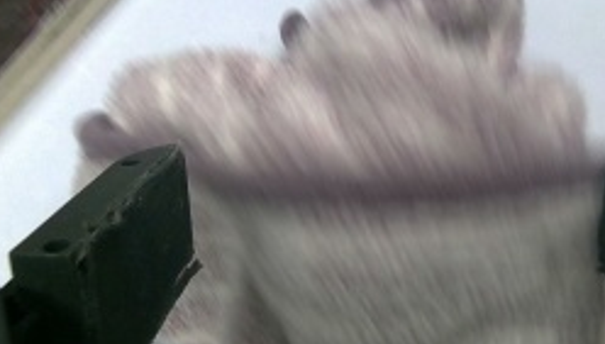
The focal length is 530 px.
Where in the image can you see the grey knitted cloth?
(396, 218)

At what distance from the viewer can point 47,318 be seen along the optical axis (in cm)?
6.8

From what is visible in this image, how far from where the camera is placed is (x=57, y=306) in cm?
6.8

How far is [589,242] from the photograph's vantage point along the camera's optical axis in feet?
0.356

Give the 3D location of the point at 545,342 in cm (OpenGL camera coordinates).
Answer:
(5.1, -3.6, -10.8)

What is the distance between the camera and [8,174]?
18.8cm

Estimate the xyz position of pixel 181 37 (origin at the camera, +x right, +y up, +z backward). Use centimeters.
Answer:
(-4.9, 5.5, -22.0)

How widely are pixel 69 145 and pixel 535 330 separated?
16.1cm

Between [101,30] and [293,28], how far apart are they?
3.22 inches

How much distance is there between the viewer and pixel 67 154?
0.191 m

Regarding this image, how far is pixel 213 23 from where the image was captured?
0.224 m

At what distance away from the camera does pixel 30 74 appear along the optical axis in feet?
0.682

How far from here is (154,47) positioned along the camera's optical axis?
219 mm
